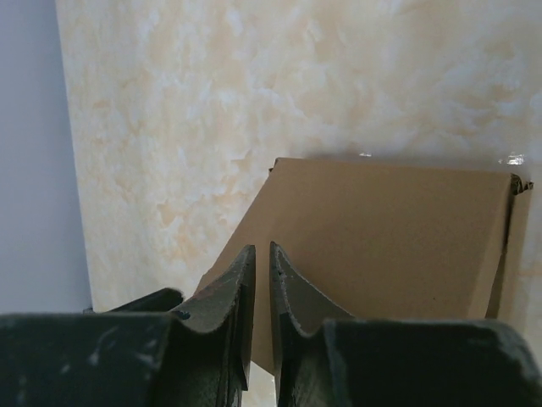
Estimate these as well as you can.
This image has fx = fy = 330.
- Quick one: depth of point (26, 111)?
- Looking through the camera, point (26, 111) is about 0.568 meters away.
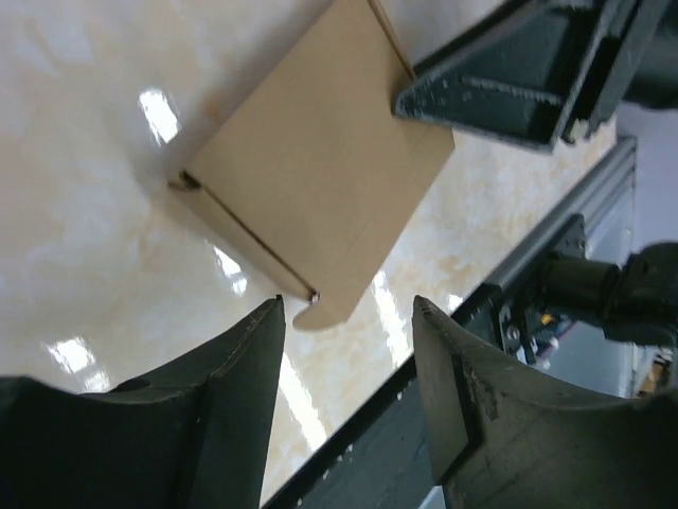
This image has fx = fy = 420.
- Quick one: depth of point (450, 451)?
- Looking through the camera, point (450, 451) is about 0.090 meters away.
